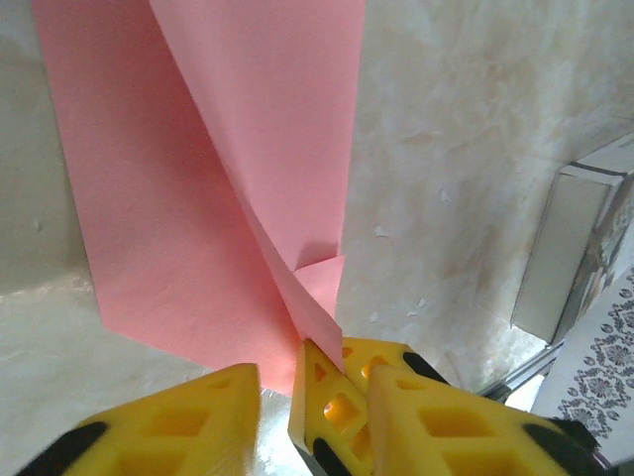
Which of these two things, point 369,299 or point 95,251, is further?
point 369,299

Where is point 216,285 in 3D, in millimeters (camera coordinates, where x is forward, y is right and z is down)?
(140, -34, 16)

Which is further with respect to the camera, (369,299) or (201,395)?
(369,299)

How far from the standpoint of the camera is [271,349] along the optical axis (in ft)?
0.57

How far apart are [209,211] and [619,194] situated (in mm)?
340

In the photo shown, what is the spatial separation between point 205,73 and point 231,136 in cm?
2.0

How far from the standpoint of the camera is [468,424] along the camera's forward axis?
0.07 m

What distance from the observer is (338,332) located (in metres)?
0.13

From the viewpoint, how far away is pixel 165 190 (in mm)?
115

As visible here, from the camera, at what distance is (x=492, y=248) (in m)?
0.29

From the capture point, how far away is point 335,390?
13.4 centimetres

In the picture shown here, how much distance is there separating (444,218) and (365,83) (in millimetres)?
107

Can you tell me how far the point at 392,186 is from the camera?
184mm

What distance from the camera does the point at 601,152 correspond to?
354 mm

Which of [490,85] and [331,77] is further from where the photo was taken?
[490,85]

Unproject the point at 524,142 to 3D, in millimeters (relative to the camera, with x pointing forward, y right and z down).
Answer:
(255, 141, -65)

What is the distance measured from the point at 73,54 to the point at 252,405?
3.51 inches
